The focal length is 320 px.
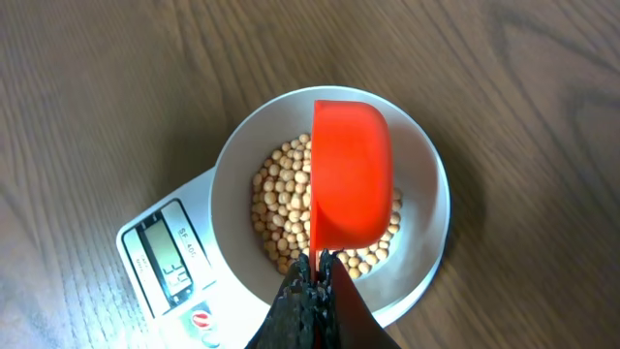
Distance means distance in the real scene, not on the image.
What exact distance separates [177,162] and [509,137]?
0.862ft

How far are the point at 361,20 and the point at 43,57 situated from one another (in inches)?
11.93

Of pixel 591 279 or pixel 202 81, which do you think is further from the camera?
pixel 202 81

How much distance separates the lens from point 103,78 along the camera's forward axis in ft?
0.940

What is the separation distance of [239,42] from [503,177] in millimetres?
244

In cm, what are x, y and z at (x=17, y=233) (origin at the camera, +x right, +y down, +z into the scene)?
(-23.9, 5.0, 25.7)

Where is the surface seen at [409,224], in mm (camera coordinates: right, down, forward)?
(59, 30, 181)

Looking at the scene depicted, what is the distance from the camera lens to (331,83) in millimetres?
264

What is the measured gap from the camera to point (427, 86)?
0.255 metres

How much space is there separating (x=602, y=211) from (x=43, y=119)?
1.501 ft

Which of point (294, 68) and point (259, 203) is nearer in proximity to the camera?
point (259, 203)

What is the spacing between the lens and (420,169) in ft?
0.544

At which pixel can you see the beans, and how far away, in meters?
[281,194], 0.188 meters

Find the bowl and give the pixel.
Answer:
[425, 174]

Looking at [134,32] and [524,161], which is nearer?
[524,161]

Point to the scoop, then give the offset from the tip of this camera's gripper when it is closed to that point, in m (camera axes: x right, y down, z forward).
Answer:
[351,174], offset (0.013, -0.034, 0.000)

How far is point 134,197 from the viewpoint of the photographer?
25.6 cm

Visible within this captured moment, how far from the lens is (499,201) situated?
0.228 metres

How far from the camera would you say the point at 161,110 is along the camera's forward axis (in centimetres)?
27.3

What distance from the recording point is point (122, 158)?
10.43 inches
